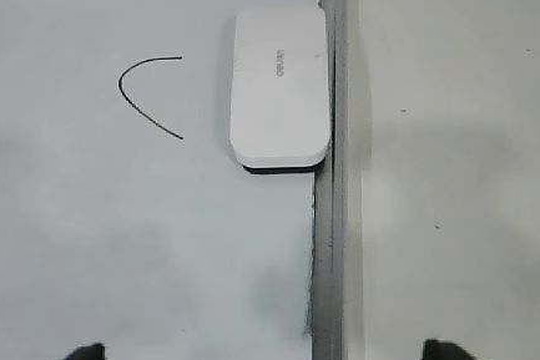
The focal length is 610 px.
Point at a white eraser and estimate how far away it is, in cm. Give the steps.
Pixel: (279, 85)
Edge pixels: (232, 89), (328, 89)
Size in the image = 328 - 232 = 96 px
Physical size: about 6.3 cm
Distance from the camera = focal length * physical size / size in the image = 610 * 6.3 / 96 = 40.0 cm
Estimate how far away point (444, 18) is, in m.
0.458
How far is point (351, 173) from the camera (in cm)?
39.8
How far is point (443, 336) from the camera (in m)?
0.345
